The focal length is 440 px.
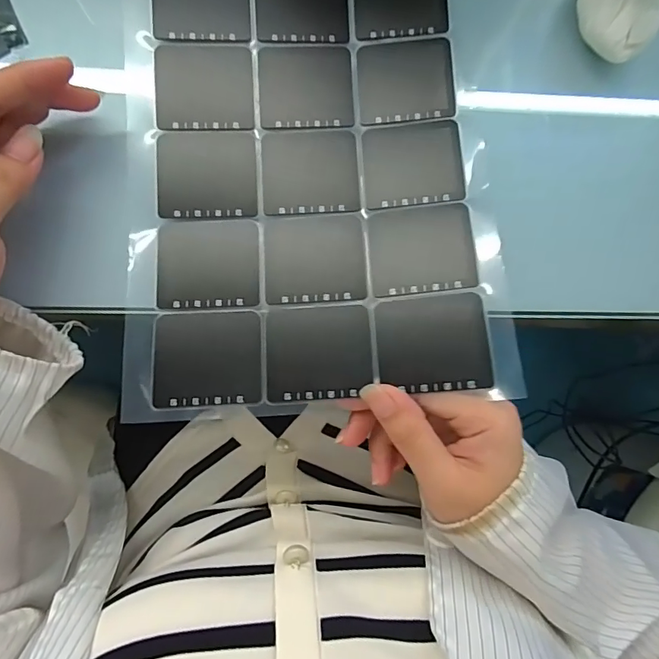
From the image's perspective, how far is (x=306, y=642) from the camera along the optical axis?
206mm

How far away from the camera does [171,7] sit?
0.253 meters

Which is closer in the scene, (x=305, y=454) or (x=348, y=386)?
(x=348, y=386)

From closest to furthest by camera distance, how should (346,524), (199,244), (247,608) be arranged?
(247,608)
(199,244)
(346,524)

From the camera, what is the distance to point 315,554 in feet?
0.832

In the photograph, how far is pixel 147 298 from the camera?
0.787 ft

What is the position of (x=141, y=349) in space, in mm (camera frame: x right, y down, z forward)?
(-100, 10, 234)

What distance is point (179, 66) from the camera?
25.4 cm

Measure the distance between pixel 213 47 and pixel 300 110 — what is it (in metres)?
0.062

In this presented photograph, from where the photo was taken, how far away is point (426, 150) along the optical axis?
0.253 meters

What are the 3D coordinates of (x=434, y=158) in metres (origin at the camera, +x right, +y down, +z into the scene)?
(0.060, -0.098, 0.251)

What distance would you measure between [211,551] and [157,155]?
0.786ft

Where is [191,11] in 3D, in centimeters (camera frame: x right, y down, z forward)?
(-8.1, -18.6, 25.4)

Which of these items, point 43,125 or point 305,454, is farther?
point 305,454

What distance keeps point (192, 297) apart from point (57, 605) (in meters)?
0.174

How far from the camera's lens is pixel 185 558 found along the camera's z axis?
10.91 inches

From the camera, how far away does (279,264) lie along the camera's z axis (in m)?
0.246

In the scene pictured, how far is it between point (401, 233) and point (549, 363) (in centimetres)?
91.9

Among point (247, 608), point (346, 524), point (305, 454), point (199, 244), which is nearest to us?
point (247, 608)

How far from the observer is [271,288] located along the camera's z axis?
243 millimetres

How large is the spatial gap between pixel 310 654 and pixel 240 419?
6.85 inches

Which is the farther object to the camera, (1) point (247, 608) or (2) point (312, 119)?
(2) point (312, 119)

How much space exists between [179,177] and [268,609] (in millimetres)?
232
